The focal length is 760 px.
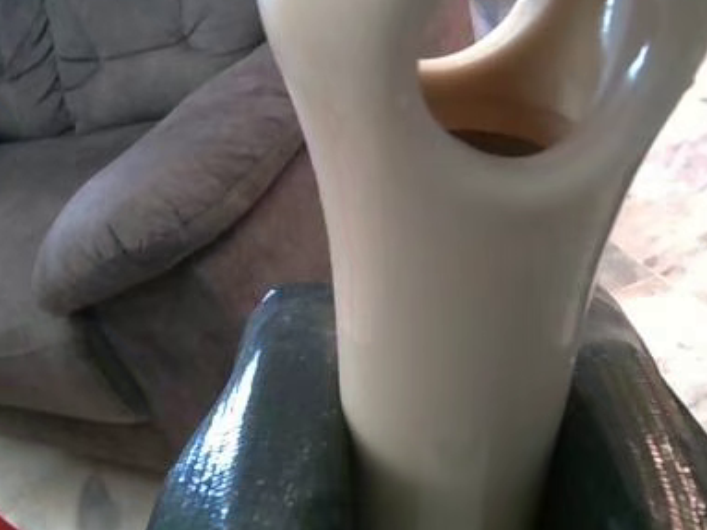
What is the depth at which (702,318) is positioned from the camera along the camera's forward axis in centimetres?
115.2

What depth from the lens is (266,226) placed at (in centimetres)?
90.7

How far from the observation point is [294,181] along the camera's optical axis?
949 millimetres

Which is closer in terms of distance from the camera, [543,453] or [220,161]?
[543,453]

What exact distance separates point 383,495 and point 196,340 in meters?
0.854

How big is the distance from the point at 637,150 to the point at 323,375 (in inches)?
1.49

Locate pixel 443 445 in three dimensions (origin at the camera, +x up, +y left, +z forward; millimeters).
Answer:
(-15, -8, 64)

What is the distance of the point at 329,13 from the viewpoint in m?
0.073

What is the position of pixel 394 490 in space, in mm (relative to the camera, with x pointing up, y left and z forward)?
(-21, -4, 69)

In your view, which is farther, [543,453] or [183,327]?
[183,327]

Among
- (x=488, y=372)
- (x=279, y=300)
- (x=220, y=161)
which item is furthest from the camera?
(x=220, y=161)

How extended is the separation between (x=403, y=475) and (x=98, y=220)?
0.820m

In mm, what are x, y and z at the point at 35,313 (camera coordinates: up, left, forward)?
(-62, 410, 988)

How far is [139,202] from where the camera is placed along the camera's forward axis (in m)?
0.826

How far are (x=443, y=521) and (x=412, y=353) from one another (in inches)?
0.77

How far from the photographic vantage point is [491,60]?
0.250 feet

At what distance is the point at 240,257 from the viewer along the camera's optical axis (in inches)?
34.49

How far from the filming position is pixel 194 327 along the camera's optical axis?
0.888m

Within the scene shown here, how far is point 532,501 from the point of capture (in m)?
0.070

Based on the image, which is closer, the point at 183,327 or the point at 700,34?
the point at 700,34

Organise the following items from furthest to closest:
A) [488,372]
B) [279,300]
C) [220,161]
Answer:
[220,161] > [279,300] > [488,372]

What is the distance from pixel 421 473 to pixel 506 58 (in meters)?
0.042

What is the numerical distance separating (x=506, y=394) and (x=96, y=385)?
101.9 cm
